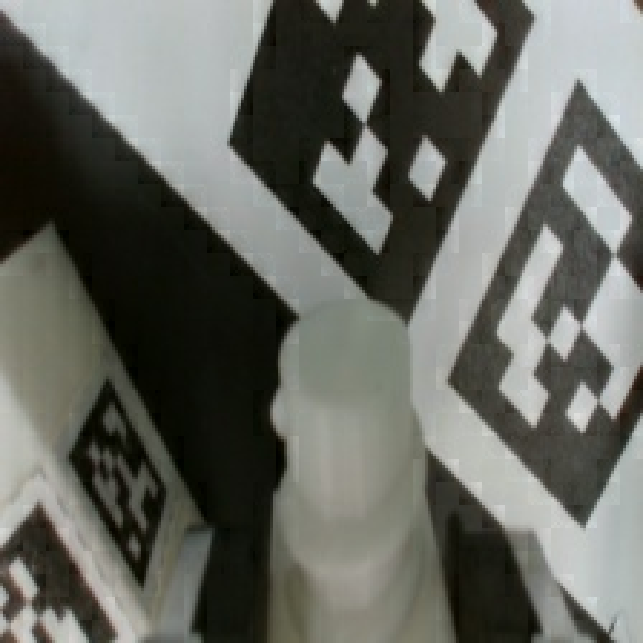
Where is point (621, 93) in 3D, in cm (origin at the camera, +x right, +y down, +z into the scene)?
(6.7, -2.9, 10.3)

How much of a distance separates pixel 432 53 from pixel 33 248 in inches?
3.32

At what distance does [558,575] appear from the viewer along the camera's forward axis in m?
0.13

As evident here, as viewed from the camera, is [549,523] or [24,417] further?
[549,523]

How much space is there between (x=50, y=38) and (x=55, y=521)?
0.05 metres

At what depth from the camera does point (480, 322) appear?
0.11 meters

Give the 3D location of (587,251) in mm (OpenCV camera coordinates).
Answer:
(63, -9, 110)

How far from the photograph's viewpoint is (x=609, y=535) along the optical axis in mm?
126

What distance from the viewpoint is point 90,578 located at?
81 millimetres

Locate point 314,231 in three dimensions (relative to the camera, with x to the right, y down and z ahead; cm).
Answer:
(-0.3, -1.1, 10.4)

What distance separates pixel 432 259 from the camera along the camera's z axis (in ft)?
0.35

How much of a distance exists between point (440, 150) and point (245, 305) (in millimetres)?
49

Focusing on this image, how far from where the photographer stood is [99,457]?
8.7 cm

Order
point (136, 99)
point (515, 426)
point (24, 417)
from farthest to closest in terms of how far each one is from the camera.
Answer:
point (515, 426), point (136, 99), point (24, 417)

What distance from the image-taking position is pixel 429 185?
0.10 meters

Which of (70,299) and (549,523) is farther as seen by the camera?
(549,523)

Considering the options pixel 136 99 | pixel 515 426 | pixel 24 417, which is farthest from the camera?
pixel 515 426

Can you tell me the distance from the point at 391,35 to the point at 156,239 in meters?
0.06

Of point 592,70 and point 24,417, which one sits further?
point 592,70

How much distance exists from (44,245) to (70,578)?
38 mm

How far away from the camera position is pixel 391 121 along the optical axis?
0.10m

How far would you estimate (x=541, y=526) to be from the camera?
0.12 meters
